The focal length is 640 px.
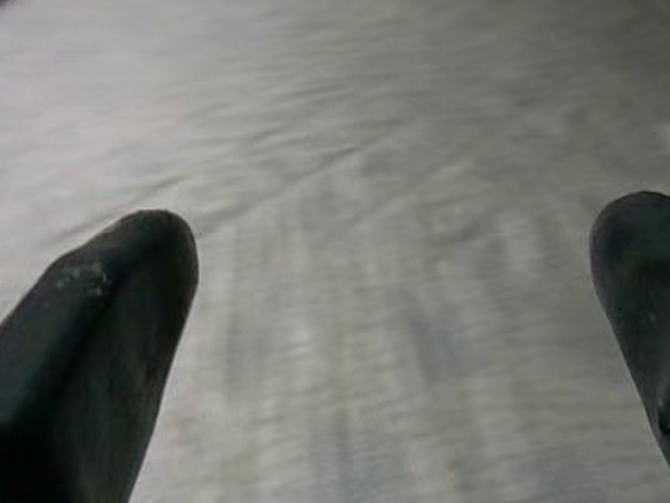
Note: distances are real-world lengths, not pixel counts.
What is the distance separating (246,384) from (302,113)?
401mm

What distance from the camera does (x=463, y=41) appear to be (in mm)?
947

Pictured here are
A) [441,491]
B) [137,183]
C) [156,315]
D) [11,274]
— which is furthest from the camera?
[137,183]

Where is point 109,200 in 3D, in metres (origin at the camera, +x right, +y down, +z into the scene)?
(-0.230, -0.053, 0.662)

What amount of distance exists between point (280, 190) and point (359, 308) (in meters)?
0.182

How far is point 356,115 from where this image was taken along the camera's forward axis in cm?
79.0

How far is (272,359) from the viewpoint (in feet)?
1.691

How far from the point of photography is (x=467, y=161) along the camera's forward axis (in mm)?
718

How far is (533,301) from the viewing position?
0.563 metres

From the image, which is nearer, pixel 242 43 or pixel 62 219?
pixel 62 219

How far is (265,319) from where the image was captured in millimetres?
544

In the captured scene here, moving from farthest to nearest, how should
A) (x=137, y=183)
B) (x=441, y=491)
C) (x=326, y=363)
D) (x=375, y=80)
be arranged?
(x=375, y=80) > (x=137, y=183) > (x=326, y=363) > (x=441, y=491)

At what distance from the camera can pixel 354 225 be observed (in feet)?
2.078

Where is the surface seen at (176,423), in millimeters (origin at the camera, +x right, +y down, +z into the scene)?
(-113, 123, 473)

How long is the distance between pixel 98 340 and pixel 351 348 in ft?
1.509

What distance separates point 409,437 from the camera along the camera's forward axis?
0.466 metres

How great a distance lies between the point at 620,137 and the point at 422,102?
247mm

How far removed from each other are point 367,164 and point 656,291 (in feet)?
2.084

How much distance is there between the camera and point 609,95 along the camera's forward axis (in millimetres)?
839

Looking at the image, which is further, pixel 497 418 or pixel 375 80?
pixel 375 80

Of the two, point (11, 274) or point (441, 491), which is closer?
point (441, 491)

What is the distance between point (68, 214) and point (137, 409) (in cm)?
61.2

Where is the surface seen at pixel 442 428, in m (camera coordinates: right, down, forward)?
(0.078, 0.127, 0.471)
